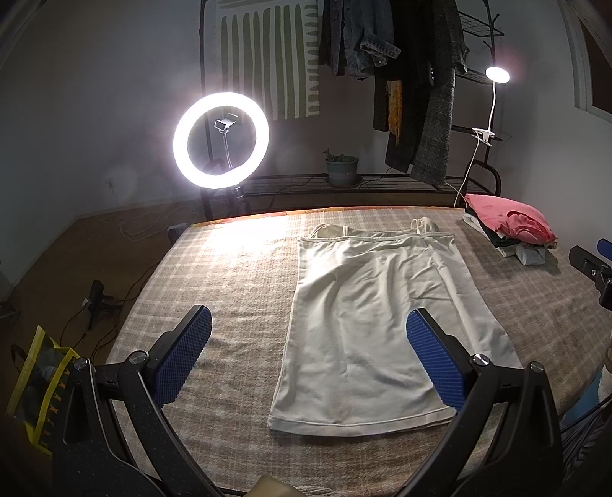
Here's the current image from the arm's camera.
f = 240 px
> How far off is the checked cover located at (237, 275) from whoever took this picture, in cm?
Close to 44.3 cm.
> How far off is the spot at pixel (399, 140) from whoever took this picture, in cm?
Close to 89.2 cm.
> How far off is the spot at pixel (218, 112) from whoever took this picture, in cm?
Close to 53.3 cm.
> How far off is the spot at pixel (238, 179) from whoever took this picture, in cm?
Close to 56.8 cm.
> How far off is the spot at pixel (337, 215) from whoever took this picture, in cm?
Close to 61.6 cm.
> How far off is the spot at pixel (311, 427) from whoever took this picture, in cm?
Close to 20.5 cm.
